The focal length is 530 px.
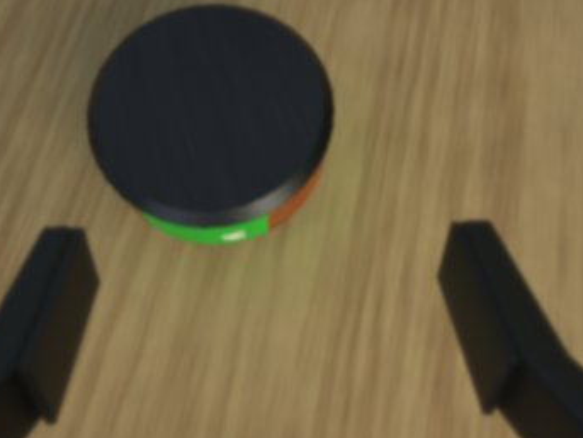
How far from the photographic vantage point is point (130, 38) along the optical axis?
7.10 inches

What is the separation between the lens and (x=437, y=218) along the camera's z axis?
204 millimetres

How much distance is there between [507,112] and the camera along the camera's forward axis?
0.216 meters

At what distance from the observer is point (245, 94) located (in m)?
0.176

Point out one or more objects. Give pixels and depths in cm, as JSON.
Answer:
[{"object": "can", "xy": [211, 121], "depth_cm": 17.4}]

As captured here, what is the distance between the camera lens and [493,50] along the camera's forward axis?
223mm

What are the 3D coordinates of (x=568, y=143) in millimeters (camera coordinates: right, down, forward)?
(110, -31, 213)

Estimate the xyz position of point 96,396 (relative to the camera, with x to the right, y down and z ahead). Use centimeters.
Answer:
(-6.6, 5.9, 18.6)

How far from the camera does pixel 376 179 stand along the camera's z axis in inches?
8.17

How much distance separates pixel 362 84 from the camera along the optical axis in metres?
0.217

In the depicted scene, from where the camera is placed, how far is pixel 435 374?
191 mm
